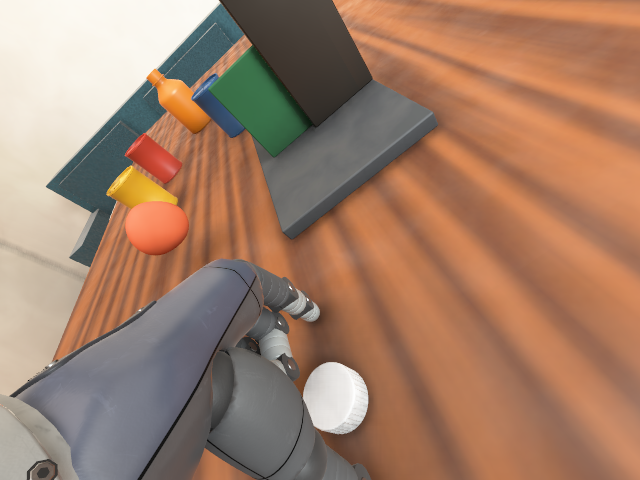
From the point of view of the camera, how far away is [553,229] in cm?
16.0

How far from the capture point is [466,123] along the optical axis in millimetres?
236

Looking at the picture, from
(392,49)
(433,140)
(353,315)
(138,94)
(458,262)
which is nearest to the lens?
(458,262)

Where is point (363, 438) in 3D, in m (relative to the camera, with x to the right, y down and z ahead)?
(0.023, 0.103, 0.159)

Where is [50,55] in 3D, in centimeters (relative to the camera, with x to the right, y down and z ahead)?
(-154.3, -105.7, 175.4)

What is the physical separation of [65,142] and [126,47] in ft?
2.503

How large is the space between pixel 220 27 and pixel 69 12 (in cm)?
84.4

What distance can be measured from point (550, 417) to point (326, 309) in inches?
5.16

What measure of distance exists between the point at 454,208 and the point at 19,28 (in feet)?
8.232

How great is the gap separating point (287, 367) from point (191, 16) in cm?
229.9

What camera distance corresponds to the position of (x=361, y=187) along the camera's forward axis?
267 millimetres

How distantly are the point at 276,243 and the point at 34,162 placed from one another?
2623mm

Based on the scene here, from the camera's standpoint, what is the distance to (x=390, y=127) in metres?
0.264

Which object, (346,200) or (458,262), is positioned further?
(346,200)

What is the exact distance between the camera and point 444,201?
20.9 centimetres

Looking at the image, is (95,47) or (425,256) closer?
(425,256)

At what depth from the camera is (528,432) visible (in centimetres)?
12.4

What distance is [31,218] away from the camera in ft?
7.444

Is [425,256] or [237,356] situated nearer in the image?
[237,356]

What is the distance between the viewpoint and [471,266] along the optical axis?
0.174 meters

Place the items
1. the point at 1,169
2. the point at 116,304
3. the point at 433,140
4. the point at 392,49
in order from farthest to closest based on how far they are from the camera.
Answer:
1. the point at 1,169
2. the point at 116,304
3. the point at 392,49
4. the point at 433,140

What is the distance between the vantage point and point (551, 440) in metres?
0.119

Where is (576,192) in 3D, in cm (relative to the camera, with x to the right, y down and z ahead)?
(13.6, -2.5, 16.3)
